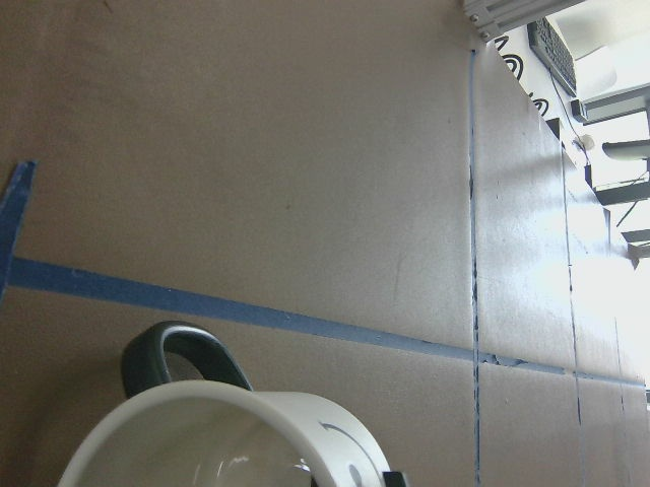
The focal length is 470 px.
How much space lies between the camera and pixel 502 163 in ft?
1.868

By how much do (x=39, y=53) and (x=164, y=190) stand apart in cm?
6.9

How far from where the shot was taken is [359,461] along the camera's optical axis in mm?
175

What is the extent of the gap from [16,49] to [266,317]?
158 mm

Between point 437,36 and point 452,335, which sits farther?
point 437,36

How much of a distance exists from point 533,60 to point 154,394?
1.302 meters

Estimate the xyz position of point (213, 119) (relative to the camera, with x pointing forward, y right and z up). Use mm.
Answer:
(238, -56, 64)

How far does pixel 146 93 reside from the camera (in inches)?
8.29

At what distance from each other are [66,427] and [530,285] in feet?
1.821

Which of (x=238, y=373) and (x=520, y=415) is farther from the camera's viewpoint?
(x=520, y=415)

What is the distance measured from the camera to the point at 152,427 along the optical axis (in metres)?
0.155

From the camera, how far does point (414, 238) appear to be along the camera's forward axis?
38.3 centimetres

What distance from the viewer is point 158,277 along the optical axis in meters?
0.205

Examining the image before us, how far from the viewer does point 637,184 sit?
45.37 inches

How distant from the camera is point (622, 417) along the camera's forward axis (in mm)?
952

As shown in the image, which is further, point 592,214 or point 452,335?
point 592,214

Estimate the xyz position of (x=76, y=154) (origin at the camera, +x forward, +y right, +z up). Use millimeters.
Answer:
(184, -97, 35)

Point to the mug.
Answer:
(218, 438)
